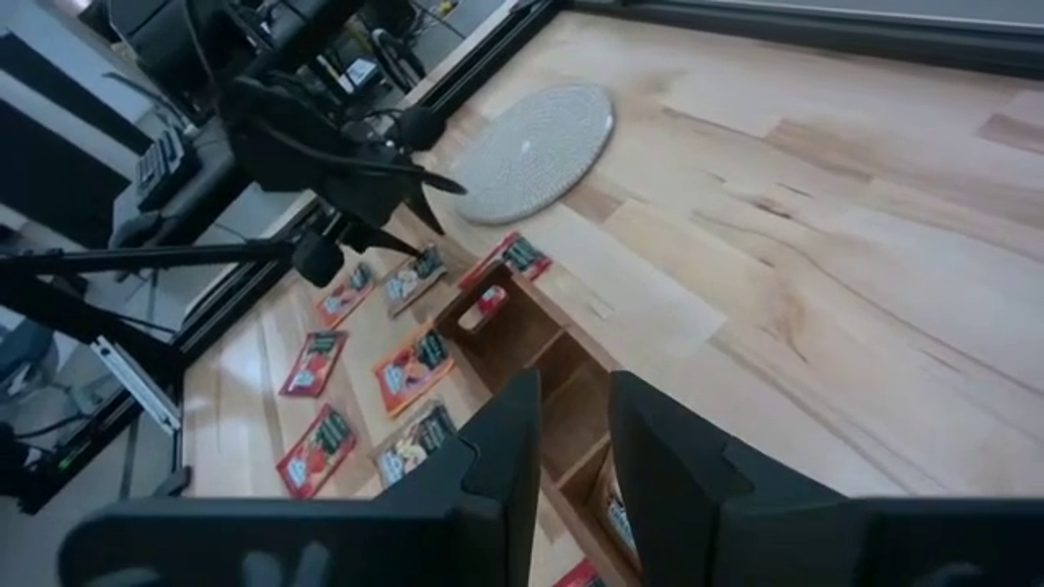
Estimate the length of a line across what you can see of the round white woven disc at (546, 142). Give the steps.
Physical size ≈ 19.3 cm
Edges: (458, 211), (608, 96)
Size in pixels = √((608 - 458)² + (211 - 96)²) = 189 px
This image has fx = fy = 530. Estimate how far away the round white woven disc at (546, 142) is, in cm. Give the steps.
Depth = focal length · physical size / size in pixels = 530 · 19.3 / 189 = 54.1 cm
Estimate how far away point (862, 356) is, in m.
0.28
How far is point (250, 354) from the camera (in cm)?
64.3
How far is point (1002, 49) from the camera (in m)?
0.32
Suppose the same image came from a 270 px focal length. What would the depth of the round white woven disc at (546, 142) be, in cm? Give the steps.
Depth = focal length · physical size / size in pixels = 270 · 19.3 / 189 = 27.6 cm
